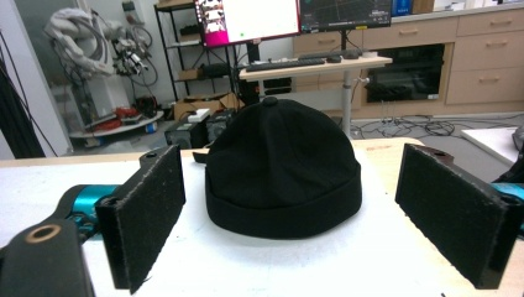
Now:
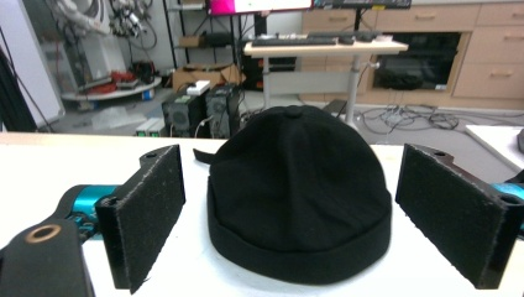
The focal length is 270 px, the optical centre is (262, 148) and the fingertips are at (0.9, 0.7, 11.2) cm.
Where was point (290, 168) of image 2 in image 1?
[269, 145]
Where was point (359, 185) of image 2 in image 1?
[330, 156]
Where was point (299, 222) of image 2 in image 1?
[278, 184]
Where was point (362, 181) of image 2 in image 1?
[333, 153]
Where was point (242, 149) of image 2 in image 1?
[232, 140]
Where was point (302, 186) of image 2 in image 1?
[280, 158]
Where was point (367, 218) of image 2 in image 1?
[337, 180]
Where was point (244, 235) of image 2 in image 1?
[234, 201]
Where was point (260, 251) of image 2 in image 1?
[247, 212]
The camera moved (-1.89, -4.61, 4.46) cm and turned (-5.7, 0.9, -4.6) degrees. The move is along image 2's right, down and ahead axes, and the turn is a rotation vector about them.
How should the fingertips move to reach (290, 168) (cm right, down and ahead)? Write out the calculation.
In image 1: (269, 145)
Lens distortion: small
With the camera's turn undone = (269, 145) rotated by (5.7, -0.9, 4.6) degrees = (266, 118)
Parallax in y = 118 - 168 = -50 px
Pixels from centre = 118 - 148 = -30 px
Depth = (focal length × move down - pixels from centre × move ahead) / parallax = (270 × (-4.61) - (-30) × 4.46) / (-50) = (-1244.7 - (-133.8)) / (-50) = -1110.9 / (-50) = 22.2 cm
Right of the camera = (x - centre x) × depth / focal length = (290 - 262) × 22.2 / 270 = 2.3 cm
Down from the camera = (y - centre y) × depth / focal length = (168 - 148) × 22.2 / 270 = 1.6 cm
Offset = (right, down, depth) - fingertips = (2.3, 1.6, 22.2) - (0.9, 0.7, 11.2) = (1.4, 0.9, 11.0) cm
Would the fingertips close on that exact spot? no
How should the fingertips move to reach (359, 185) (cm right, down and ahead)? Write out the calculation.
In image 1: (330, 156)
Lens distortion: small
With the camera's turn undone = (330, 156) rotated by (5.7, -0.9, 4.6) degrees = (326, 134)
Parallax in y = 134 - 185 = -51 px
Pixels from centre = 134 - 148 = -14 px
Depth = (focal length × move down - pixels from centre × move ahead) / parallax = (270 × (-4.61) - (-14) × 4.46) / (-51) = (-1244.7 - (-62.44)) / (-51) = -1182.26 / (-51) = 23.2 cm
Right of the camera = (x - centre x) × depth / focal length = (359 - 262) × 23.2 / 270 = 8.3 cm
Down from the camera = (y - centre y) × depth / focal length = (185 - 148) × 23.2 / 270 = 3.2 cm
Offset = (right, down, depth) - fingertips = (8.3, 3.2, 23.2) - (0.9, 0.7, 11.2) = (7.4, 2.5, 12.0) cm
Would the fingertips close on that exact spot? no
